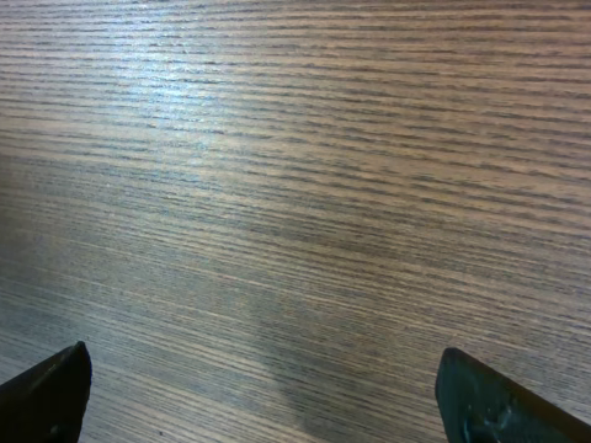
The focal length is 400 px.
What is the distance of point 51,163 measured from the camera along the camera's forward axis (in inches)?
5.88

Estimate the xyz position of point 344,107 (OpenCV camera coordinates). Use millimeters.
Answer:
(14, -33, 118)

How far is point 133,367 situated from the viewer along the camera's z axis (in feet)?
0.496

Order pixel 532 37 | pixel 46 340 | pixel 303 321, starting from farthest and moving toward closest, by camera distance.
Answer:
pixel 46 340
pixel 303 321
pixel 532 37

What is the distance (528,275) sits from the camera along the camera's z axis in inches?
4.38

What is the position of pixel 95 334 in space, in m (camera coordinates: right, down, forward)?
(-0.080, 0.045, 0.154)

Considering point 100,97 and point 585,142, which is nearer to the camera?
point 585,142

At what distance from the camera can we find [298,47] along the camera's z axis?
11.9 cm

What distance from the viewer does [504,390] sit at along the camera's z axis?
74 mm

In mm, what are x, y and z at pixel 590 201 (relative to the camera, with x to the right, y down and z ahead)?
(74, -5, 106)

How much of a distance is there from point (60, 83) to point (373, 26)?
0.115m

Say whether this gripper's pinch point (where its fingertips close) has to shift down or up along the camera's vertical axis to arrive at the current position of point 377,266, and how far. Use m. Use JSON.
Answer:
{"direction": "up", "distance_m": 0.021}

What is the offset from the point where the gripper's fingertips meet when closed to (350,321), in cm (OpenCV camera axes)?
(2.5, -0.3, 3.1)

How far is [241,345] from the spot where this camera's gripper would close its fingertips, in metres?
0.044

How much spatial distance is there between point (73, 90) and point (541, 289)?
6.53 inches

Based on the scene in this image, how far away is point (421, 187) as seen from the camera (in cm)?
11.5

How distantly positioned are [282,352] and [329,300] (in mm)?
25

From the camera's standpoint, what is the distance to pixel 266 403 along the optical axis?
137mm

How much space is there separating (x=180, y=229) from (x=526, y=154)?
0.106 meters

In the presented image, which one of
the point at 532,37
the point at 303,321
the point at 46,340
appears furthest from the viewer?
the point at 46,340

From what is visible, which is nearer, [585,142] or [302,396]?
[585,142]

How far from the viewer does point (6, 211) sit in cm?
15.9

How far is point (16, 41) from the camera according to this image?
14.7cm

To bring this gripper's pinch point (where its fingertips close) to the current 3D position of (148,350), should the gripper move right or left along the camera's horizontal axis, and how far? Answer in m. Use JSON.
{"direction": "left", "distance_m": 0.048}

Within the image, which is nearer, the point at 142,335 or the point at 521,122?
the point at 521,122

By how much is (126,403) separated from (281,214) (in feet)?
0.334
